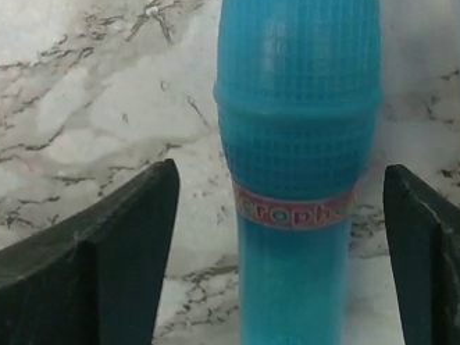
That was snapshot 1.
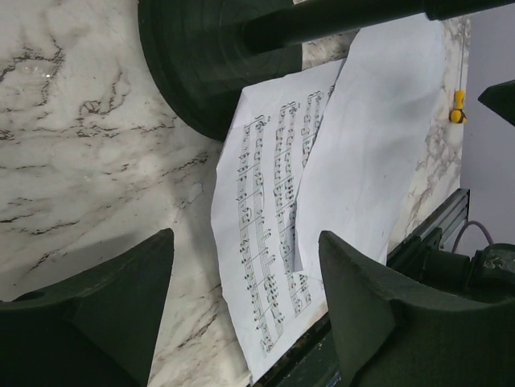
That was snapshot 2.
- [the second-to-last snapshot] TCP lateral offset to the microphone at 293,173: 0.4 centimetres right
